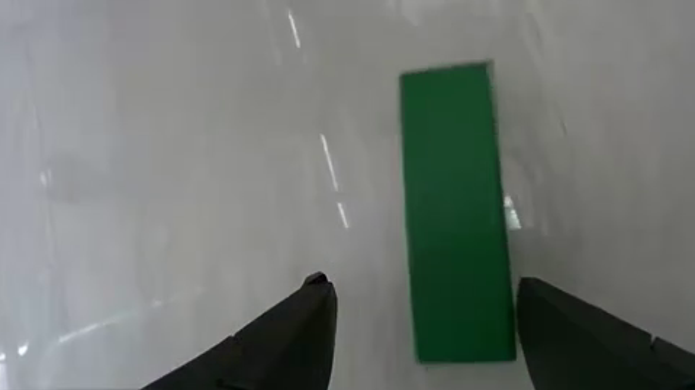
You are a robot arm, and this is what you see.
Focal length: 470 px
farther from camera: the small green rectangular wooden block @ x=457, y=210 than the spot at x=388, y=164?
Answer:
No
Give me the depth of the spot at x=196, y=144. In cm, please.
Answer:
Close to 15.1 cm.
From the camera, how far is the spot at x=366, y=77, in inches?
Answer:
I'd estimate 5.5 in.
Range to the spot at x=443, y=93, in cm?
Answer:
About 11.9 cm from the camera.
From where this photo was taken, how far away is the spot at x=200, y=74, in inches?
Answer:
Depth: 6.1 in.
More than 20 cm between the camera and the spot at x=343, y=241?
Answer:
No
